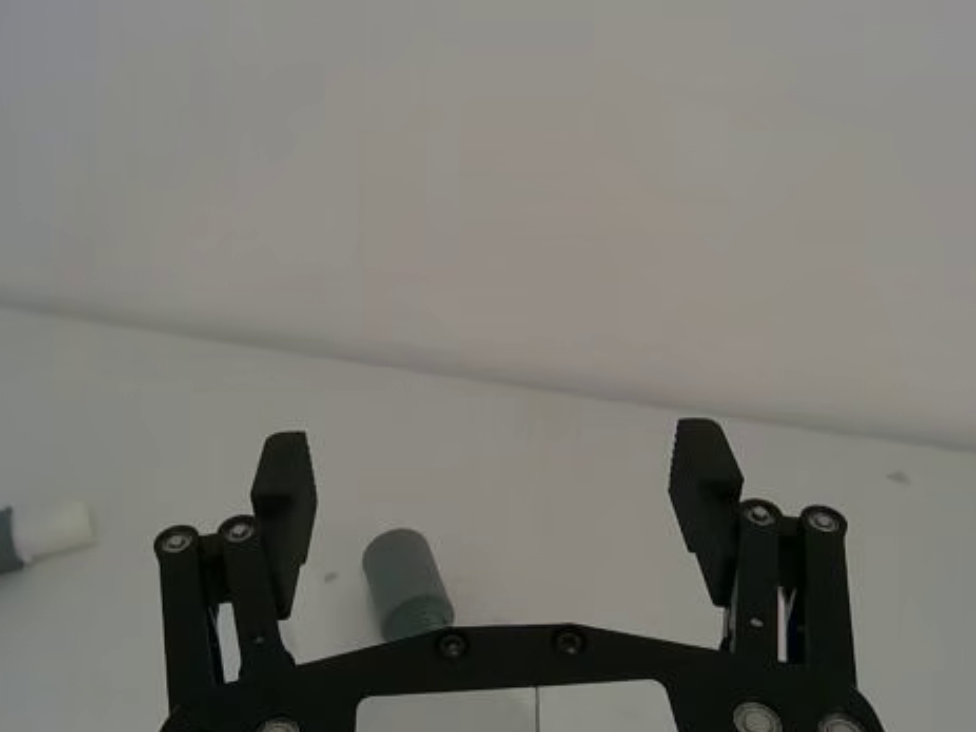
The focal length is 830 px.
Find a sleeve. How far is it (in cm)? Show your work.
Pixel: (401, 585)
Opposite edges: (369, 592), (438, 572)
Size in the image = √((438 - 369)² + (592 - 572)²) = 72 px
Physical size ≈ 2.6 cm
Distance from the camera = focal length · physical size / size in the image = 830 · 2.6 / 72 = 30.0 cm
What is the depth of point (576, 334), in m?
0.44
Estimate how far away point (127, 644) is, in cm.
30.6
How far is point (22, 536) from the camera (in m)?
0.33
